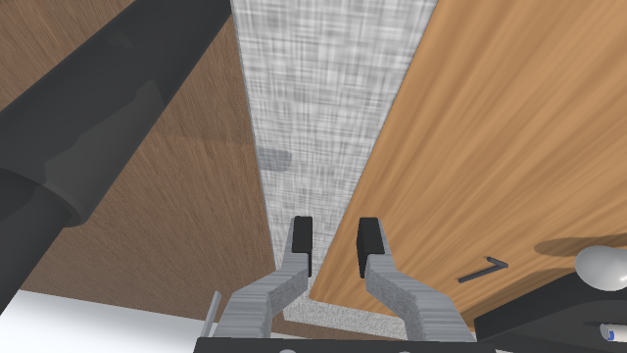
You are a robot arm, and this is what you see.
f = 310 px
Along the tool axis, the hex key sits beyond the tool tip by 51 mm.
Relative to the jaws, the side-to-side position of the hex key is 128 mm to the right.
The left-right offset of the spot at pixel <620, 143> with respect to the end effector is 128 mm to the right.
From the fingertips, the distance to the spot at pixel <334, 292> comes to 225 mm.
